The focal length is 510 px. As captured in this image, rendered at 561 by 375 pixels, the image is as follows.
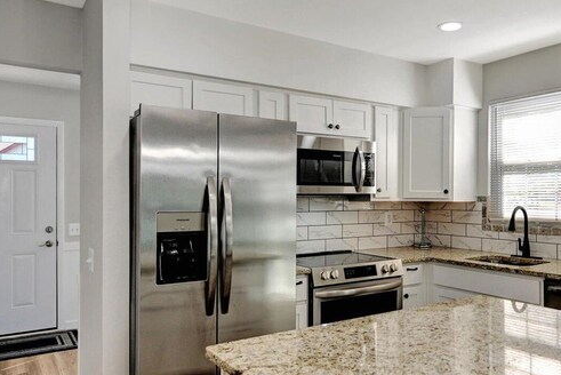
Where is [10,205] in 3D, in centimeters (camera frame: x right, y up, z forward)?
(-253, -17, 527)

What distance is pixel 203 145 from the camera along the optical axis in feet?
8.93

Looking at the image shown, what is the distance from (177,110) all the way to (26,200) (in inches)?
131

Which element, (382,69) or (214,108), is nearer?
(214,108)

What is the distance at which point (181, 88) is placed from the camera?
315 cm

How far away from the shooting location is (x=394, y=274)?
140 inches

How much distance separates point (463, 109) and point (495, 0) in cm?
138

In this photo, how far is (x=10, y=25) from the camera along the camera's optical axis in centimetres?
302

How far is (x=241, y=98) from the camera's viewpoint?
3356mm

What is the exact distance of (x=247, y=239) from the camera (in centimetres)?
284

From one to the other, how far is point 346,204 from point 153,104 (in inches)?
71.8

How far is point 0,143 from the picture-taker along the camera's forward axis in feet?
17.3

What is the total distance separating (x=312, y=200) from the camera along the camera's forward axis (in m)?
4.06

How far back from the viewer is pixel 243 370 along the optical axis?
1.39m

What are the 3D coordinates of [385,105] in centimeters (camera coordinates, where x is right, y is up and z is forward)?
(87, 66, 406)

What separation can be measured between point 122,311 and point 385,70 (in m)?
2.60

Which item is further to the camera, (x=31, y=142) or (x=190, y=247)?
(x=31, y=142)

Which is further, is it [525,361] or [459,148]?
[459,148]

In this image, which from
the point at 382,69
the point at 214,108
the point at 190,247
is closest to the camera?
the point at 190,247

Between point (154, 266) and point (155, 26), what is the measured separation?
1.38 m

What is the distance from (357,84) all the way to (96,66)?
185cm

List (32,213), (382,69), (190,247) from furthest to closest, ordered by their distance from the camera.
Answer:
(32,213) → (382,69) → (190,247)

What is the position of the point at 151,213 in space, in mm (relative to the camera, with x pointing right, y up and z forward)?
(-612, -125, 2608)
